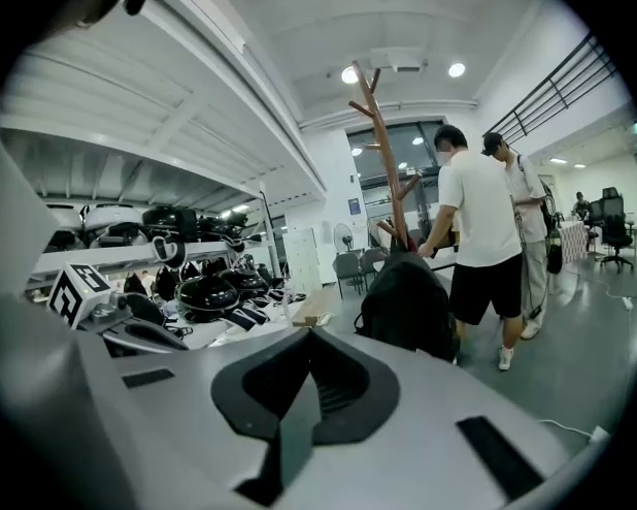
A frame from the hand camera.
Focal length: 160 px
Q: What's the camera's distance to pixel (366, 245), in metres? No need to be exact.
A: 4.19 m.
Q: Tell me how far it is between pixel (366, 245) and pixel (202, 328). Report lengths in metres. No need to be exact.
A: 4.08 m.
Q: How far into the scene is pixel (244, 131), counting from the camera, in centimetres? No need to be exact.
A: 143 cm.
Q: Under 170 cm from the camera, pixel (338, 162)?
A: No.
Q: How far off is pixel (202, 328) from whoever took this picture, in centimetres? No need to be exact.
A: 65 cm.
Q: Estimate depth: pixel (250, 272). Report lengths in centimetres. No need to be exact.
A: 121 cm.
